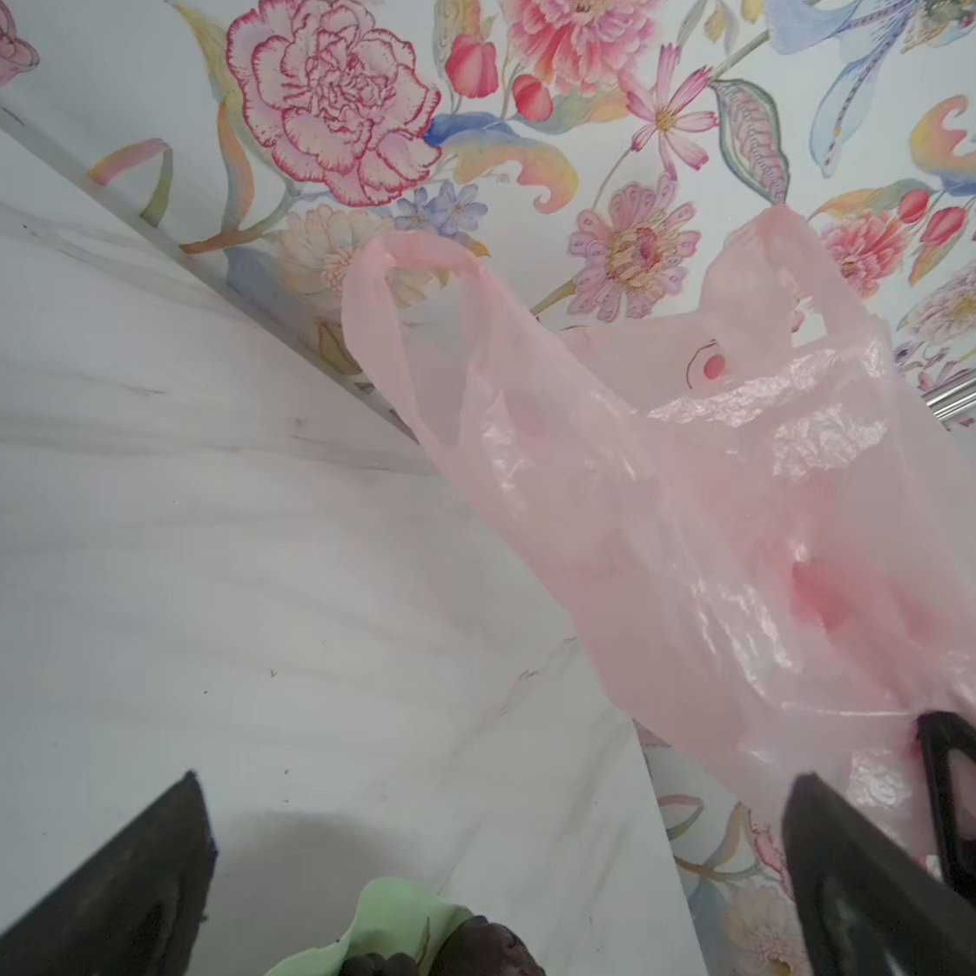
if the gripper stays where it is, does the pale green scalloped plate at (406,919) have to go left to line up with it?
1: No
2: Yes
1

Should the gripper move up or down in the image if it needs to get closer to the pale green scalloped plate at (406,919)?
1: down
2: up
1

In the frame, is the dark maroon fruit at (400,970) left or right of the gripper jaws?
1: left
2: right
1

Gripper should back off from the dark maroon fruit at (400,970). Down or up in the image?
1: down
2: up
2

